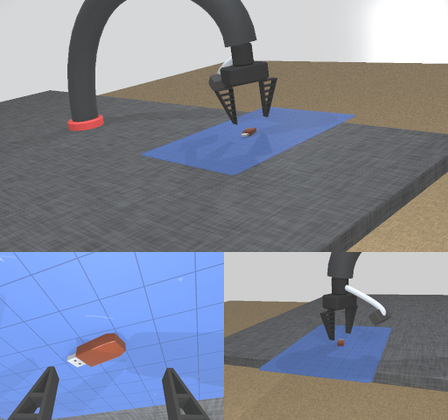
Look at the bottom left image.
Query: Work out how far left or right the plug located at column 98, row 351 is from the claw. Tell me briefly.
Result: 0.9 cm to the left, roughly.
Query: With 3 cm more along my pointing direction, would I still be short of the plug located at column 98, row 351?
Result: No
